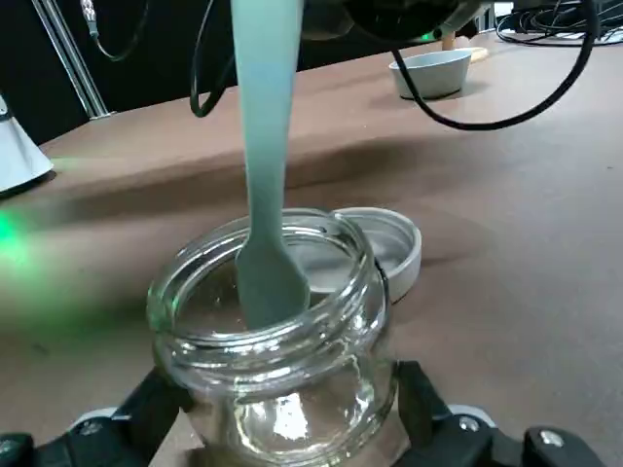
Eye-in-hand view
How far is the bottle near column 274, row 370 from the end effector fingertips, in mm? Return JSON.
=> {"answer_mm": 48}
